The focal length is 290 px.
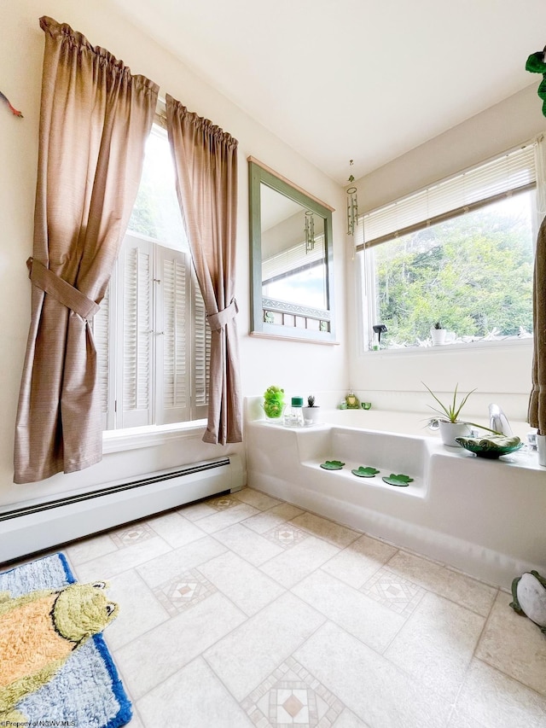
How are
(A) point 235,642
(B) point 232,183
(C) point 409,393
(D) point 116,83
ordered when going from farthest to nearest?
(C) point 409,393 → (B) point 232,183 → (D) point 116,83 → (A) point 235,642

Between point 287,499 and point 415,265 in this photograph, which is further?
point 415,265

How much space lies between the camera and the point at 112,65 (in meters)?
1.50

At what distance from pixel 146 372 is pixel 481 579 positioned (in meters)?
1.87

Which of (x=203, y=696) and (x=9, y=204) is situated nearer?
(x=203, y=696)

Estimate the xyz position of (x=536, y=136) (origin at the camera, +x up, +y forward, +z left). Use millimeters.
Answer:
(1510, 1947, -1744)

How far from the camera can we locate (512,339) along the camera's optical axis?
6.64ft

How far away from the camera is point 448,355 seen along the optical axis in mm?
2291

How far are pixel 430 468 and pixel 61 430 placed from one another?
1622mm

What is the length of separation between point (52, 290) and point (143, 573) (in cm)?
124

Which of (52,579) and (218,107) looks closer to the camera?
(52,579)

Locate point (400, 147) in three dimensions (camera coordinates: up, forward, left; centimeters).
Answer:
(186, 253, -110)

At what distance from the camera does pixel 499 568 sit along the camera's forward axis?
1096mm

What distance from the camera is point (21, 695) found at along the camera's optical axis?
2.31 feet

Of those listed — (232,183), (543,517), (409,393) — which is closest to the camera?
(543,517)

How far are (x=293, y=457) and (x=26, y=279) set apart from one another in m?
1.62

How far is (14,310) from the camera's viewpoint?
1.28m

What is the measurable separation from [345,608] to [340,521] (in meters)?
0.59

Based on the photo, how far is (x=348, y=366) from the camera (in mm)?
3010

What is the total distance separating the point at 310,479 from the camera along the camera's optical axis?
1707 millimetres

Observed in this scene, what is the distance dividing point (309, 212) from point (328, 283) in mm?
662

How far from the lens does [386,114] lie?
221 cm

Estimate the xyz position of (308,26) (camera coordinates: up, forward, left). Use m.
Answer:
(1.90, 1.65, -0.20)
